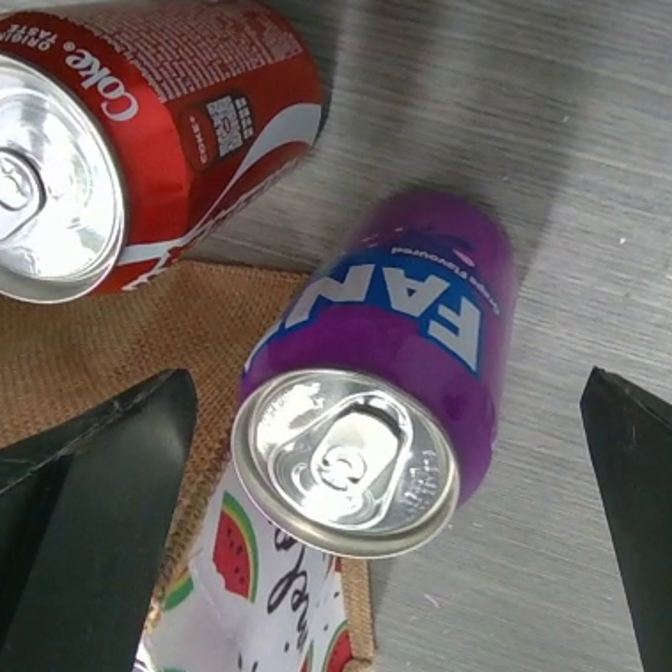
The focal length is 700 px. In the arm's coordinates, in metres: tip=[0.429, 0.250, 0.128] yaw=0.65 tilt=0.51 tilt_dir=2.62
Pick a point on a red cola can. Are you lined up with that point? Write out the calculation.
Red cola can: at (77, 142)
Going straight down, the gripper lands at: (386, 385)
Offset right in the picture ≈ -0.061 m
Offset up in the picture ≈ 0.050 m
Picture right, in the arm's axes = (cos(yaw), sin(yaw)) = (cos(0.65), sin(0.65)) = (0.796, 0.605)
Picture up, in the arm's axes = (-sin(yaw), cos(yaw)) = (-0.605, 0.796)
Move = offset right · picture right + offset up · picture up = -0.061 · (0.796, 0.605) + 0.050 · (-0.605, 0.796) = (-0.079, 0.003) m
New position = tip + move = (0.429, 0.250) + (-0.079, 0.003) = (0.350, 0.253) m
Distance to move = √((-0.079)² + 0.003²) = 0.079 m
Lined up (within 0.02 m)? 0.079 ≥ 0.02, so no
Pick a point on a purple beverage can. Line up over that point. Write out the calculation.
Purple beverage can: at (364, 428)
Going straight down, the gripper lands at: (386, 385)
Offset right in the picture ≈ -0.004 m
Offset up in the picture ≈ -0.009 m
Picture right, in the arm's axes = (cos(yaw), sin(yaw)) = (cos(0.65), sin(0.65)) = (0.796, 0.605)
Picture up, in the arm's axes = (-sin(yaw), cos(yaw)) = (-0.605, 0.796)
Move = offset right · picture right + offset up · picture up = -0.004 · (0.796, 0.605) + (-0.009) · (-0.605, 0.796) = (0.002, -0.010) m
New position = tip + move = (0.429, 0.250) + (0.002, -0.010) = (0.431, 0.240) m
Distance to move = √(0.002² + (-0.010)²) = 0.010 m
Already lined up (within 0.02 m)? 0.010 < 0.02, so yes
